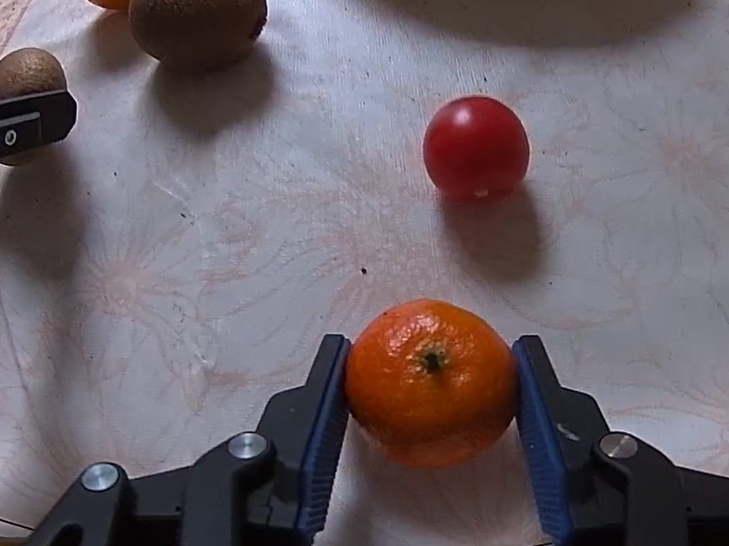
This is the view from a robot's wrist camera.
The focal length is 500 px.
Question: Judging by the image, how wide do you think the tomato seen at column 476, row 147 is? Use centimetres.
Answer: 3.1 centimetres

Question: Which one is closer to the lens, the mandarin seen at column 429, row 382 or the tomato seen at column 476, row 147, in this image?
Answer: the mandarin

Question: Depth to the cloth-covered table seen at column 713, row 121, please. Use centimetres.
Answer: 16.6 centimetres

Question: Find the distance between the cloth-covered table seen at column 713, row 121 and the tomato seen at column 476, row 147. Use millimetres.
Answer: 102 millimetres

